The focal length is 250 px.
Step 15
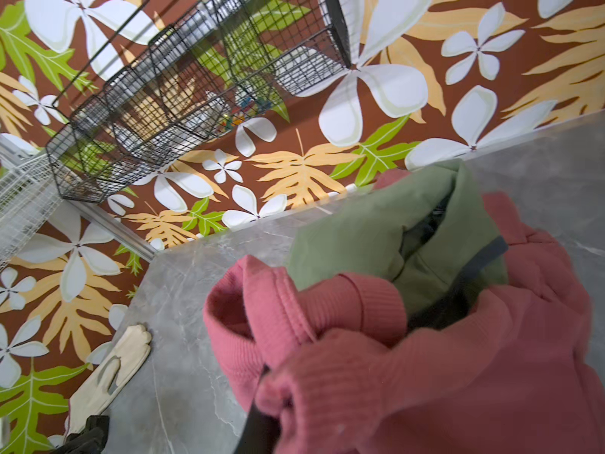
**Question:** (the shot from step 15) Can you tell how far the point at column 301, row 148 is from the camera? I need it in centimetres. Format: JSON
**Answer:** {"answer_cm": 54.3}

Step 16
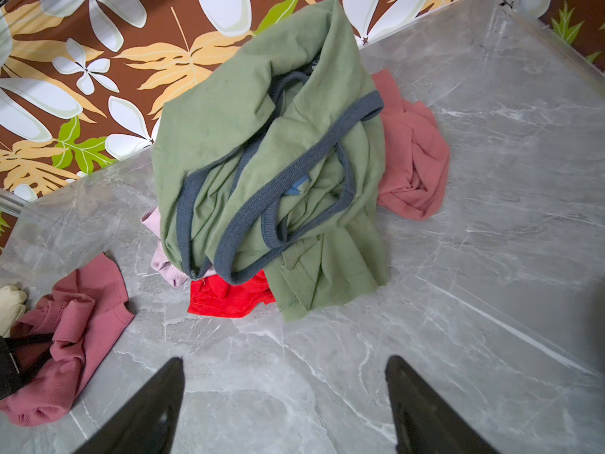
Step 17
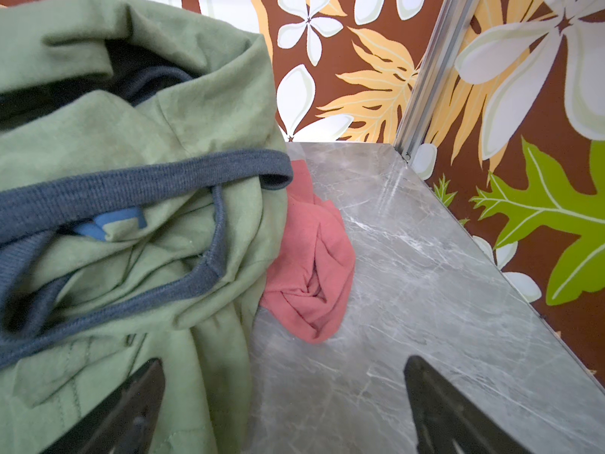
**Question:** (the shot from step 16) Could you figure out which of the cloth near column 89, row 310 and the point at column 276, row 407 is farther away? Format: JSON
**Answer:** {"answer": "cloth near column 89, row 310"}

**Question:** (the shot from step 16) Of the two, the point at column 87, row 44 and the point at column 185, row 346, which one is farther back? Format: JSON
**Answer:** {"answer": "point at column 87, row 44"}

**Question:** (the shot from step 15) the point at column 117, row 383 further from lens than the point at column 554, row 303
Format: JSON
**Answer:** {"answer": true}

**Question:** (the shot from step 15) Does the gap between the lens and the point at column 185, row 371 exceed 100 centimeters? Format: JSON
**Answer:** {"answer": false}

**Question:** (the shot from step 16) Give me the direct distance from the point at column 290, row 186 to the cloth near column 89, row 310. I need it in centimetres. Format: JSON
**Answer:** {"answer_cm": 37.7}

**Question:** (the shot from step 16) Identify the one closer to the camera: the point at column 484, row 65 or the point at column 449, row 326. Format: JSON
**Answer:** {"answer": "point at column 449, row 326"}

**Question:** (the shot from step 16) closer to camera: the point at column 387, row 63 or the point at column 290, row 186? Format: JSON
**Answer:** {"answer": "point at column 290, row 186"}

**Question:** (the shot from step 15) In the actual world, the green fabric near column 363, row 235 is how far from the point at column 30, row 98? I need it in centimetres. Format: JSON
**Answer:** {"answer_cm": 73.0}

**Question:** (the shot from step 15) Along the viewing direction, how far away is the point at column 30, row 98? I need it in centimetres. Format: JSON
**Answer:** {"answer_cm": 49.5}

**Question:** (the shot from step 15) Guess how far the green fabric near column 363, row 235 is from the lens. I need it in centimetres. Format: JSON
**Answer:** {"answer_cm": 26.3}

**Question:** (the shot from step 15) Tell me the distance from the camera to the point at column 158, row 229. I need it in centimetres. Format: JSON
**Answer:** {"answer_cm": 80.7}

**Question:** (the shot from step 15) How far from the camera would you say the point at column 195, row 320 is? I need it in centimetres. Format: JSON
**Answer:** {"answer_cm": 56.9}

